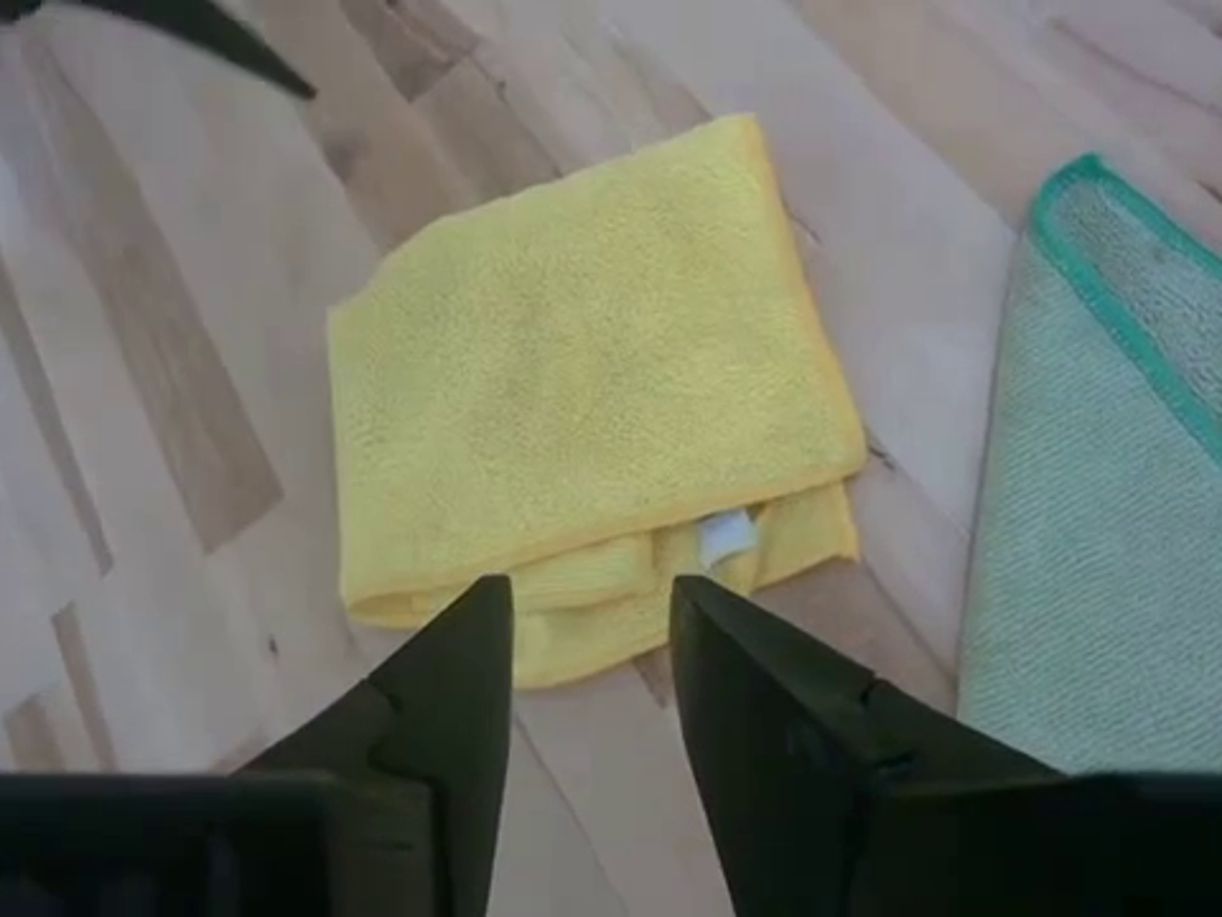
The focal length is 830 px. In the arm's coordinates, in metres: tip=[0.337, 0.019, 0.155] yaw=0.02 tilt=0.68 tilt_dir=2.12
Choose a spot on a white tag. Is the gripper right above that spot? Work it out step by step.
White tag: at (726, 531)
Spot straight below the gripper: (746, 631)
Offset right in the image ≈ -0.003 m
Offset up in the image ≈ 0.031 m
Image right, in the arm's axes = (cos(yaw), sin(yaw)) = (cos(0.02), sin(0.02)) = (1.000, 0.020)
Image up, in the arm's axes = (-sin(yaw), cos(yaw)) = (-0.020, 1.000)
Move = offset right × image right + offset up × image up = -0.003 × (1.000, 0.020) + 0.031 × (-0.020, 1.000) = (-0.004, 0.031) m
New position = tip + move = (0.337, 0.019) + (-0.004, 0.031) = (0.333, 0.050) m
Length of the move = √((-0.004)² + 0.031²) = 0.031 m
Lined up (within 0.02 m)? 0.031 ≥ 0.02, so no
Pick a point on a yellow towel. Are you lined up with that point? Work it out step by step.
Yellow towel: at (591, 393)
Spot straight below the gripper: (746, 631)
Offset right in the image ≈ -0.044 m
Offset up in the image ≈ 0.078 m
Image right, in the arm's axes = (cos(yaw), sin(yaw)) = (cos(0.02), sin(0.02)) = (1.000, 0.020)
Image up, in the arm's axes = (-sin(yaw), cos(yaw)) = (-0.020, 1.000)
Move = offset right × image right + offset up × image up = -0.044 × (1.000, 0.020) + 0.078 × (-0.020, 1.000) = (-0.046, 0.077) m
New position = tip + move = (0.337, 0.019) + (-0.046, 0.077) = (0.291, 0.096) m
Length of the move = √((-0.046)² + 0.077²) = 0.090 m
Lined up (within 0.02 m)? 0.090 ≥ 0.02, so no
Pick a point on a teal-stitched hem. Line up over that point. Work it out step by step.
Teal-stitched hem: at (1088, 169)
Spot straight below the gripper: (746, 631)
Offset right in the image ≈ 0.109 m
Offset up in the image ≈ 0.137 m
Image right, in the arm's axes = (cos(yaw), sin(yaw)) = (cos(0.02), sin(0.02)) = (1.000, 0.020)
Image up, in the arm's axes = (-sin(yaw), cos(yaw)) = (-0.020, 1.000)
Move = offset right × image right + offset up × image up = 0.109 × (1.000, 0.020) + 0.137 × (-0.020, 1.000) = (0.106, 0.139) m
New position = tip + move = (0.337, 0.019) + (0.106, 0.139) = (0.443, 0.158) m
Length of the move = √(0.106² + 0.139²) = 0.175 m
Lined up before moving (within 0.02 m)? 0.175 ≥ 0.02, so no
